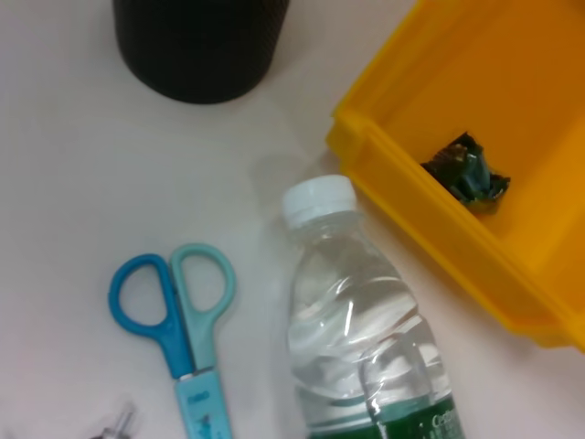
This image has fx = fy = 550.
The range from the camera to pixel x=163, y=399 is 9.0 inches.
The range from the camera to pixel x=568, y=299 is 11.0 inches.
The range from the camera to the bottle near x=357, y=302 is 8.4 inches.
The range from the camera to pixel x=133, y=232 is 9.7 inches.
